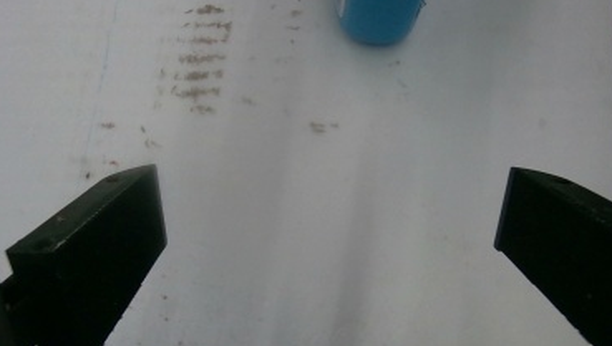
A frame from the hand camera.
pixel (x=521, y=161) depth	7.8 inches
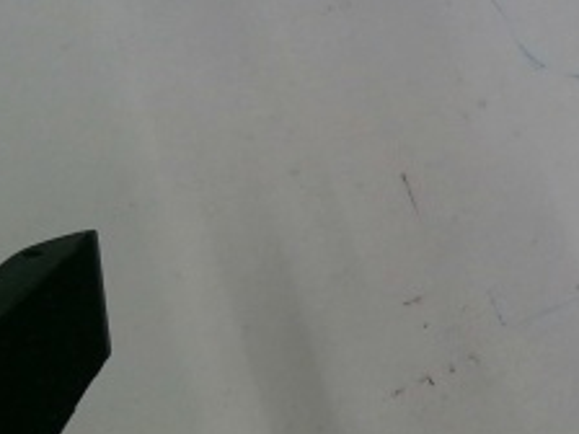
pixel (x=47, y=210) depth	7.9 inches
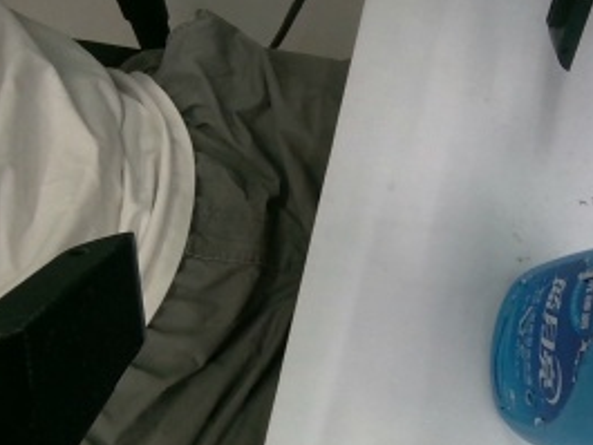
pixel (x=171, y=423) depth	14.9 inches
